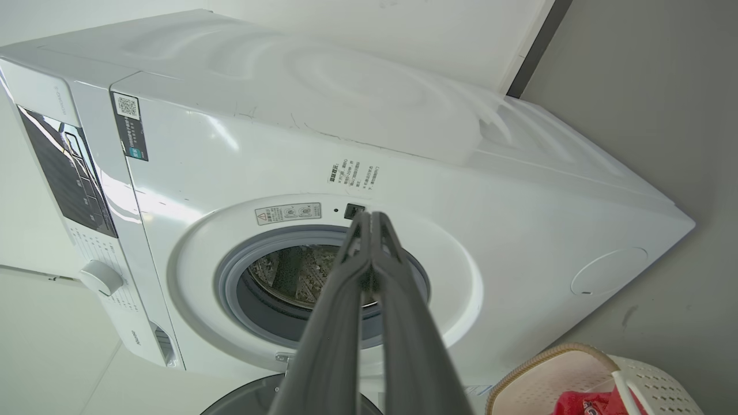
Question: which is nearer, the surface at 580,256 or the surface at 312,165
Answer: Closer: the surface at 312,165

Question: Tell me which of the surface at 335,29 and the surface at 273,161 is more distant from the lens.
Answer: Looks like the surface at 335,29.

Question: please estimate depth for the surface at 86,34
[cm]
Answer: I'd estimate 31.8 cm.

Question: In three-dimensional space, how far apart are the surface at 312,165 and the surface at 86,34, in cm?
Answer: Somewhere around 32.5 cm.

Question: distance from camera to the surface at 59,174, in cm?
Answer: 30.1 cm, roughly.

